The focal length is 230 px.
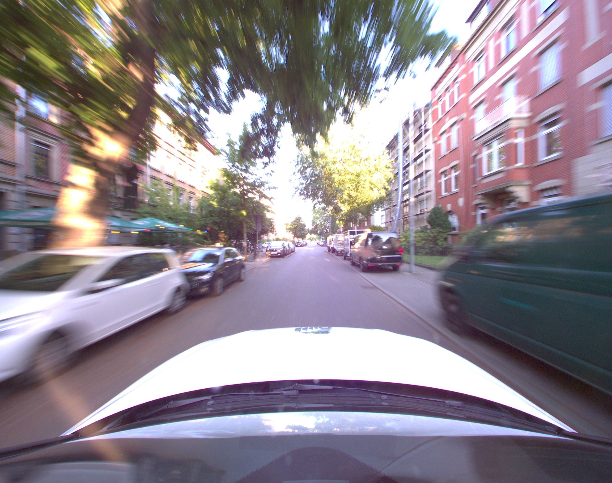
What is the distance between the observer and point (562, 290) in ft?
6.86

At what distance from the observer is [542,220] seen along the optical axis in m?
2.40

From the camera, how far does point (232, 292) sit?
23.4ft

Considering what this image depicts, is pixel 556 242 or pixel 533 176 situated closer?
pixel 556 242

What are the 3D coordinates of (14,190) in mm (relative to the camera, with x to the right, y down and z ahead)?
(-14851, -2442, 11491)

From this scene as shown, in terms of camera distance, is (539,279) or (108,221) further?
(108,221)

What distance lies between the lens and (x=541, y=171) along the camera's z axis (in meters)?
12.0

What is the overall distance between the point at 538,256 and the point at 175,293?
6.15 meters

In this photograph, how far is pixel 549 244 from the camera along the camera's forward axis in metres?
2.27

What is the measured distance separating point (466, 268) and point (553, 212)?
1.32 m

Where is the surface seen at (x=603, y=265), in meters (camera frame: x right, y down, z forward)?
(2.31, 0.20, 1.80)

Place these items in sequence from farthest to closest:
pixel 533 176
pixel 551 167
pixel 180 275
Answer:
pixel 533 176 → pixel 551 167 → pixel 180 275

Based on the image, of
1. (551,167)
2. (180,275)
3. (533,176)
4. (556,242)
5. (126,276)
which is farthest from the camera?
(533,176)

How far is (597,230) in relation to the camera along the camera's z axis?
1.90 meters

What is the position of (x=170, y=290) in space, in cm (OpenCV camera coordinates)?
(-296, 105, 484)

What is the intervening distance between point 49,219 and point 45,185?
296 inches

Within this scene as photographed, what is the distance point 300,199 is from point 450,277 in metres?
22.3

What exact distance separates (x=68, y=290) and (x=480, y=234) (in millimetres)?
5694

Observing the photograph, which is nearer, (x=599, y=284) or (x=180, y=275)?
(x=599, y=284)

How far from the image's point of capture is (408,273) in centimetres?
1034

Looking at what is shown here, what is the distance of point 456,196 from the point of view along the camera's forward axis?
19.1 meters

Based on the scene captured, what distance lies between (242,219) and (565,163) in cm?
1883

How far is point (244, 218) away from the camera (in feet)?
57.5
